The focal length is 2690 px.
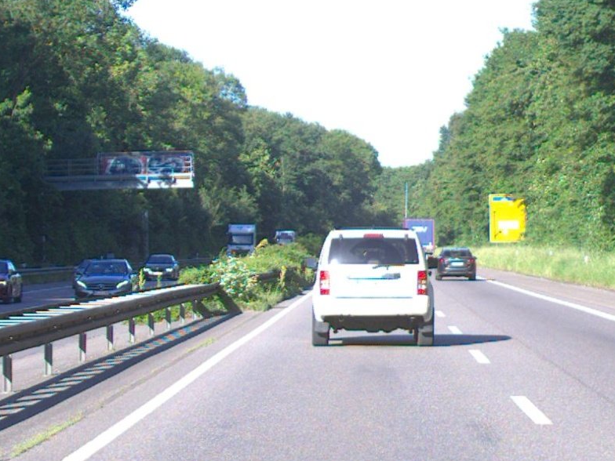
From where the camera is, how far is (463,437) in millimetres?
21392

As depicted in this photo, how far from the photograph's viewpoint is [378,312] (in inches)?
1519

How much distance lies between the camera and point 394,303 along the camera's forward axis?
38390 millimetres

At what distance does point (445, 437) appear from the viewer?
2136 centimetres

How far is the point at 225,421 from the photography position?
23277mm

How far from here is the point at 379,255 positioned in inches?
1535

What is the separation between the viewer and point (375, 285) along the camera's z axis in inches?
1517

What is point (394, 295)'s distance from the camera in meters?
38.7
